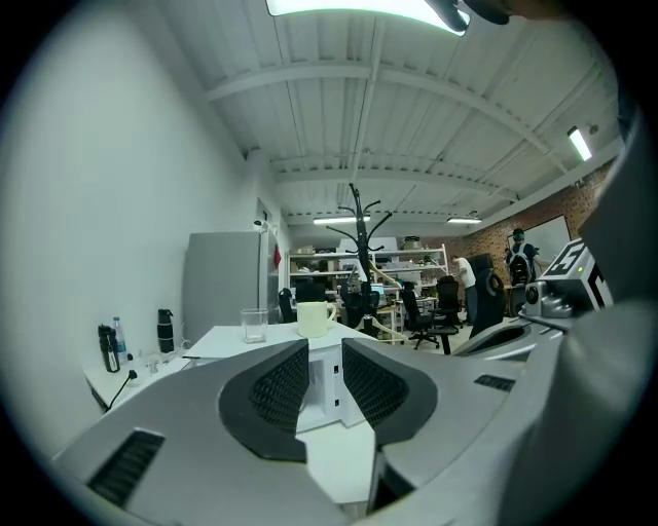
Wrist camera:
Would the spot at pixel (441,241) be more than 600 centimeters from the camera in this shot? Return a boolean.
false
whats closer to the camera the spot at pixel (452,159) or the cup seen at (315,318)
the cup seen at (315,318)
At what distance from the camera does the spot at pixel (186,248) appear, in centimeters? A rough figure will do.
88 centimeters
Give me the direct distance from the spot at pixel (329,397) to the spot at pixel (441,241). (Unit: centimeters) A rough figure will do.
520 centimeters
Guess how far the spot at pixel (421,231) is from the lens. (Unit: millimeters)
3998 millimeters
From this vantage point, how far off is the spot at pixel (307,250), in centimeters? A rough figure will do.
360 centimeters
